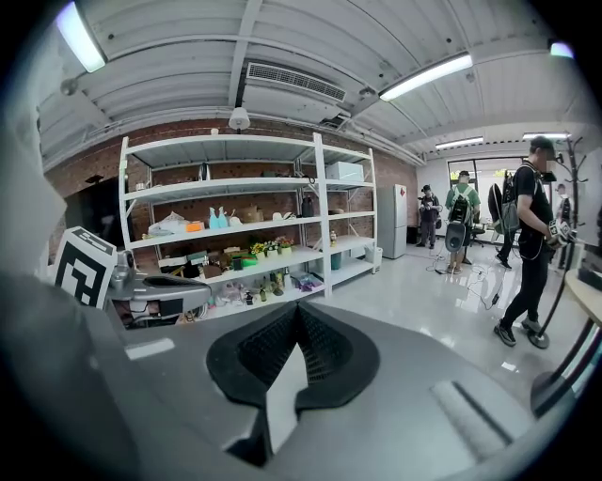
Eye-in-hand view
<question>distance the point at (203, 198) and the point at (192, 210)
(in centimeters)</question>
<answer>20</answer>
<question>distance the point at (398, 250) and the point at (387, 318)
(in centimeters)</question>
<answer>184</answer>
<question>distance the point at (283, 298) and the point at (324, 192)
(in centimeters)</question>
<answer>121</answer>
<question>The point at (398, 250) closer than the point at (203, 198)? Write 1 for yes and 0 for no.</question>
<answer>0</answer>
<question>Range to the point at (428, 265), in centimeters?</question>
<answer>200</answer>
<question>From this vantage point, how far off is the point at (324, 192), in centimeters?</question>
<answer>145</answer>
